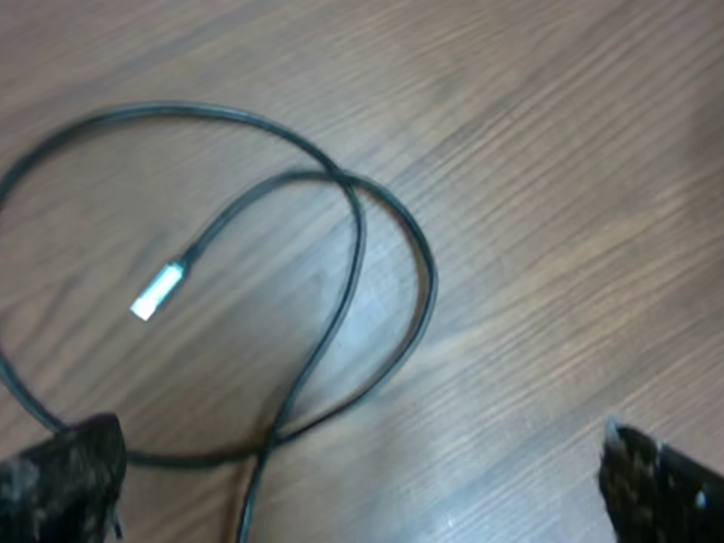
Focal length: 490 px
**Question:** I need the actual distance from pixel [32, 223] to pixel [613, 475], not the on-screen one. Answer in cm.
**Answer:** 26.9 cm

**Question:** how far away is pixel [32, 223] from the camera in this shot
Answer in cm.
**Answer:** 24.5 cm

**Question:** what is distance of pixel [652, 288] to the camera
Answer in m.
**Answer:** 0.279 m

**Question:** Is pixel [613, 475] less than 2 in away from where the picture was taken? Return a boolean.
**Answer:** false

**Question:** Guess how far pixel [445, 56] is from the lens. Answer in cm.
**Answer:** 28.3 cm

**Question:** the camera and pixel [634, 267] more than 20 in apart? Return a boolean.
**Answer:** false

